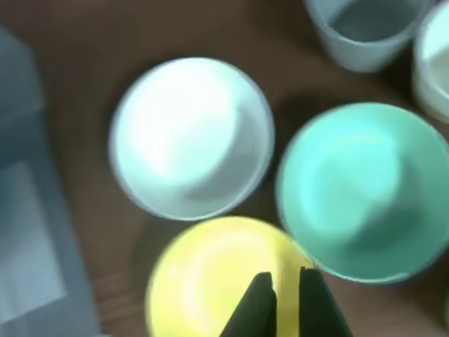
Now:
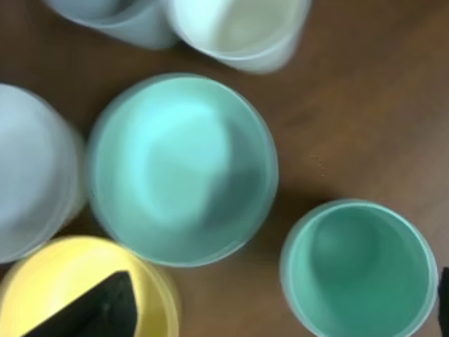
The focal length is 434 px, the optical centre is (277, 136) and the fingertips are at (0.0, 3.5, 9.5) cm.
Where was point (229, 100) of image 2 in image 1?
[424, 140]
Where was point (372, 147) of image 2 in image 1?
out of view
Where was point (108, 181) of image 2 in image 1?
[290, 178]
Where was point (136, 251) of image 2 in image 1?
[303, 248]
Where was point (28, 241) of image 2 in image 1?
[198, 208]
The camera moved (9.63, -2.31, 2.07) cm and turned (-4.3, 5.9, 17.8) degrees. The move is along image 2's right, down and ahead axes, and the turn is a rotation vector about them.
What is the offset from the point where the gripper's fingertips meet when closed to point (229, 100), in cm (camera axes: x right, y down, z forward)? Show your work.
In image 1: (424, 140)
Lens distortion: small
Corrected for the turn = (424, 140) rotated by (4.3, -5.9, -17.8) degrees = (366, 71)
Parallax in x = 366 − 229 = 137 px
Pixels from centre = 366 − 277 = 89 px
Depth = (focal length × move right − pixels from centre × move ahead) ÷ parallax = (434 × 9.63 − 89 × 2.07) ÷ 137 = (4179.42 − 184.23) ÷ 137 = 3995.19 ÷ 137 = 29.2 cm
Right of the camera = (x − centre x) × depth ÷ focal length = (229 − 277) × 29.2 ÷ 434 = -3.2 cm
Down from the camera = (y − centre y) × depth ÷ focal length = (100 − 136) × 29.2 ÷ 434 = -2.4 cm
Offset = (right, down, depth) − fingertips = (-3.2, -2.4, 29.2) − (0.0, 3.5, 9.5) = (-3.2, -5.9, 19.7) cm
Would the fingertips close on that exact spot? no
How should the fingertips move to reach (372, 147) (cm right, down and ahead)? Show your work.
In image 1: out of view, so can't triangulate
Depth ≈ 30.9 cm
Right of the camera = (x − centre x) × depth ÷ focal length = (372 − 277) × 30.9 ÷ 434 = 6.8 cm
Down from the camera = (y − centre y) × depth ÷ focal length = (147 − 136) × 30.9 ÷ 434 = 0.8 cm
Offset = (right, down, depth) − fingertips = (6.8, 0.8, 30.9) − (0.0, 3.5, 9.5) = (6.8, -2.7, 21.4) cm
Would the fingertips close on that exact spot? no
